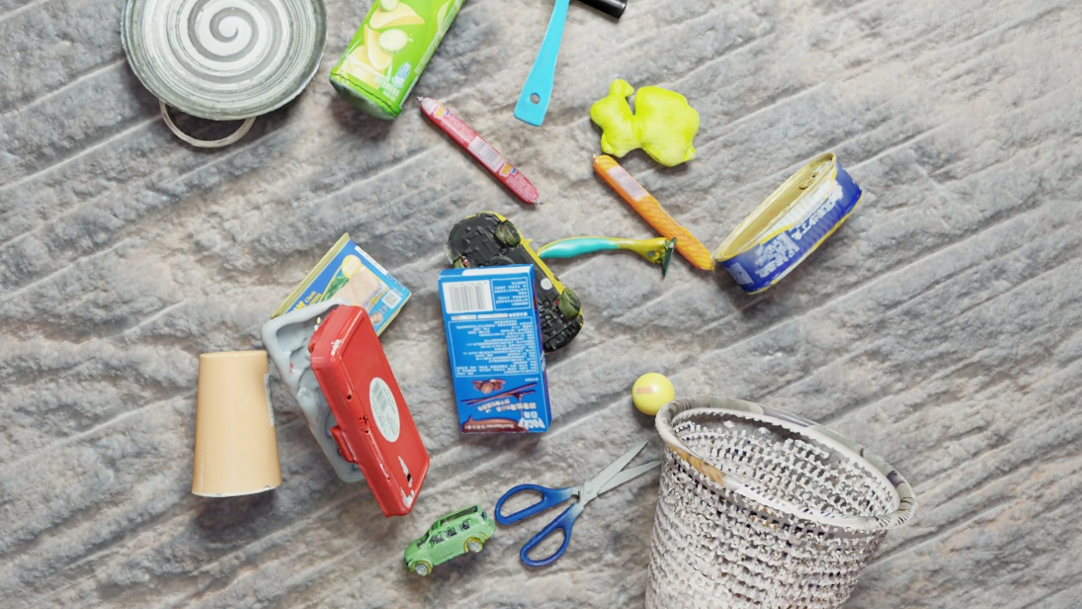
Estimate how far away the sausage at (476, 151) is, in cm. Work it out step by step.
Endpoints: (420, 97), (537, 200)
Real size ≈ 14.6 cm
Size in the image = √((537 - 420)² + (200 - 97)²) = 156 px
Focal length ≈ 910 px
Distance from the camera = focal length · real size / size in the image = 910 · 14.6 / 156 = 85.2 cm
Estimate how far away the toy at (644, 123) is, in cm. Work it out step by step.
Endpoints: (589, 111), (698, 130)
Real size ≈ 10.4 cm
Size in the image = √((698 - 589)² + (130 - 111)²) = 111 px
Distance from the camera = focal length · real size / size in the image = 910 · 10.4 / 111 = 85.3 cm
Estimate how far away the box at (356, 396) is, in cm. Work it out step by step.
Endpoints: (305, 308), (407, 513)
Real size ≈ 20.0 cm
Size in the image = √((407 - 305)² + (513 - 308)²) = 229 px
Distance from the camera = focal length · real size / size in the image = 910 · 20.0 / 229 = 79.5 cm
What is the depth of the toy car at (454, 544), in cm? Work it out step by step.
Endpoints: (404, 560), (493, 519)
Real size ≈ 9.2 cm
Size in the image = √((493 - 404)² + (560 - 519)²) = 98 px
Distance from the camera = focal length · real size / size in the image = 910 · 9.2 / 98 = 85.4 cm
